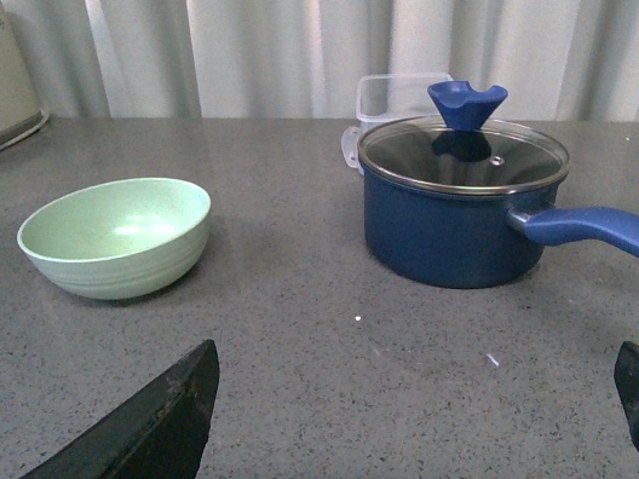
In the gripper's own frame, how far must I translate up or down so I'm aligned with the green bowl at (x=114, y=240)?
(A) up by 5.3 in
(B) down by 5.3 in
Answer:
(B) down by 5.3 in
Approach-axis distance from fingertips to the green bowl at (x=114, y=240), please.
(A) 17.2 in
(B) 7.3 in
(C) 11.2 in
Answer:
(C) 11.2 in
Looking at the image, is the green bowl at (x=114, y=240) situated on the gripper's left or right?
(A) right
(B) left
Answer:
(B) left
